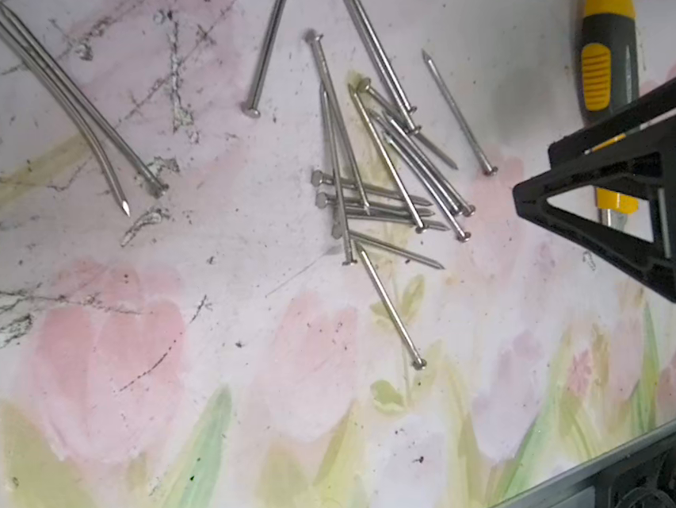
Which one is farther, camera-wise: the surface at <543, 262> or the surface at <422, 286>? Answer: surface at <543, 262>
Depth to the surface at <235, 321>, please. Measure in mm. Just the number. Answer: 217
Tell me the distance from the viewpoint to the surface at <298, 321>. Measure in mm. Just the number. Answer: 237
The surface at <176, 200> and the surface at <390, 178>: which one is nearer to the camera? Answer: surface at <176, 200>
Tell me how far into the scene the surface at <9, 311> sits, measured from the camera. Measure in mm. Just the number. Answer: 163
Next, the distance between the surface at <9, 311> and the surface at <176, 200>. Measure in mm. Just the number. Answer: 69
